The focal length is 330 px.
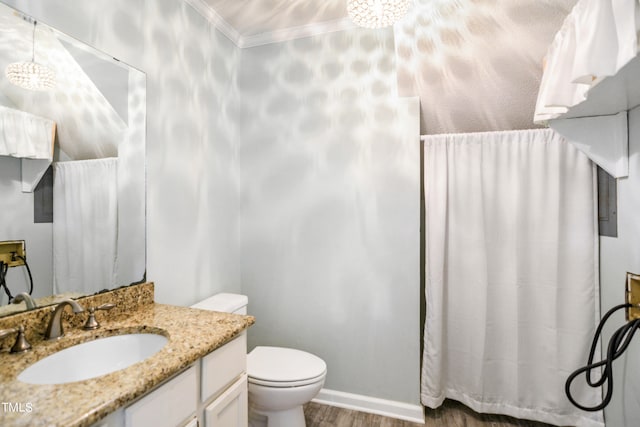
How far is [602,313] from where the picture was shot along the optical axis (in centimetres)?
193

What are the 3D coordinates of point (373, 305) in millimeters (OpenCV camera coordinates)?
(352, 605, 2197)

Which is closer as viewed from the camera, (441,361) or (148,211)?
(148,211)

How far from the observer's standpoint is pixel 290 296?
7.82 ft

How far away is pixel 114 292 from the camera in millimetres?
1503

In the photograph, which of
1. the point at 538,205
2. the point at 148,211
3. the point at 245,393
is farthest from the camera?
the point at 538,205

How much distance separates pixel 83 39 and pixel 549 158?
2538 mm

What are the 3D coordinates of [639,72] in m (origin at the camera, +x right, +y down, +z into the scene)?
(0.97, -0.43, 1.01)

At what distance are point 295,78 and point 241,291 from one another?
1599mm

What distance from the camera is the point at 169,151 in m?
1.86

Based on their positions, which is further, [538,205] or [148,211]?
[538,205]

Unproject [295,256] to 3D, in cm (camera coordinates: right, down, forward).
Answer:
(-17, 30, 237)

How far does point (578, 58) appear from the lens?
3.37ft

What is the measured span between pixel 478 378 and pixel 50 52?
9.14 feet

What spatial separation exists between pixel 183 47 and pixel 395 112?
1.33 meters

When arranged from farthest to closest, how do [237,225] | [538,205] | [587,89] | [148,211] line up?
[237,225]
[538,205]
[148,211]
[587,89]

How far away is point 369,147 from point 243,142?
3.12 ft

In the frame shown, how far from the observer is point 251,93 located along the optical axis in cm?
247

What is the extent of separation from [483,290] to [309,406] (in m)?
1.38

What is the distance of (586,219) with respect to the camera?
6.45ft

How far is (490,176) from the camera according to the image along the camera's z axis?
7.11 feet

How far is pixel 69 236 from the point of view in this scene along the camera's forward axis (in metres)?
1.37

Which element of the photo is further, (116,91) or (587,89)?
(116,91)
